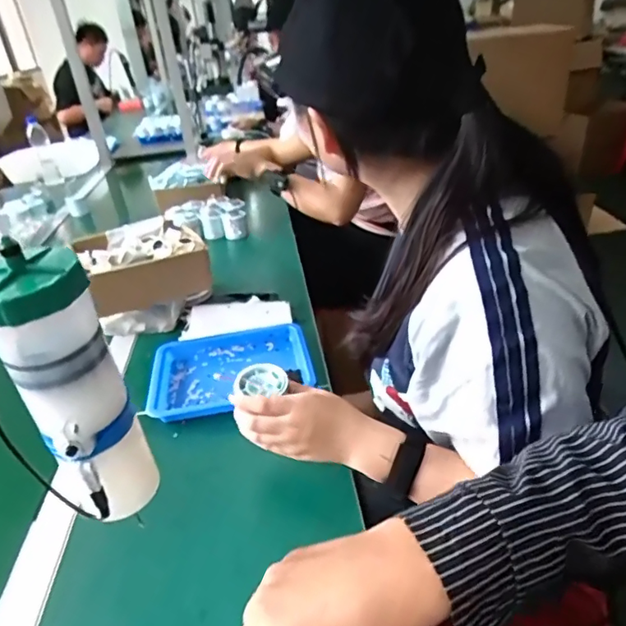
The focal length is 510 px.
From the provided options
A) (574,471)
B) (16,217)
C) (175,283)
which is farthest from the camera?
(16,217)

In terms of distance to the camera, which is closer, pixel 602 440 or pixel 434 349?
pixel 602 440

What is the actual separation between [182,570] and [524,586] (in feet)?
1.029

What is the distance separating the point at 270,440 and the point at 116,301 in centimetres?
44.3

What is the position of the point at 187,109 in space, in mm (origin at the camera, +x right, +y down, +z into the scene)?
(-546, -886, 2224)

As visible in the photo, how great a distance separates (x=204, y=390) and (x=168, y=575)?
10.76 inches

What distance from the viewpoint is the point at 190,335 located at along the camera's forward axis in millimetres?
856

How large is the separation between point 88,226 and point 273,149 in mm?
665

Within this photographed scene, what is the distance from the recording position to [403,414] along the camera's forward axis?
0.595m

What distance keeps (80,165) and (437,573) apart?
7.298 feet

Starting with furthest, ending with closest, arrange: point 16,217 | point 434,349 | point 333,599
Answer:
point 16,217, point 434,349, point 333,599

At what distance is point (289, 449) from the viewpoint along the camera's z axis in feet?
1.687

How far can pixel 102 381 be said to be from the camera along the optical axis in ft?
1.027

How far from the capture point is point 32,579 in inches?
18.12

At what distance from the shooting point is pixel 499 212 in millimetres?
458

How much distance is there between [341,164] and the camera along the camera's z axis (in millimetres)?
531

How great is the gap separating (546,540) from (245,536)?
12.52 inches

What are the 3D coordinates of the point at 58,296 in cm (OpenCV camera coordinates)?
(-13.2, -0.9, 26.4)

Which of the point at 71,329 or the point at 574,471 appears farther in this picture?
the point at 574,471

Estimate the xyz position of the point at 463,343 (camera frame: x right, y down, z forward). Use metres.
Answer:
(0.130, 0.027, 0.440)

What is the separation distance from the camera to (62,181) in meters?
2.068

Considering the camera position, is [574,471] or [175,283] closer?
[574,471]

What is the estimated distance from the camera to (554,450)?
351mm
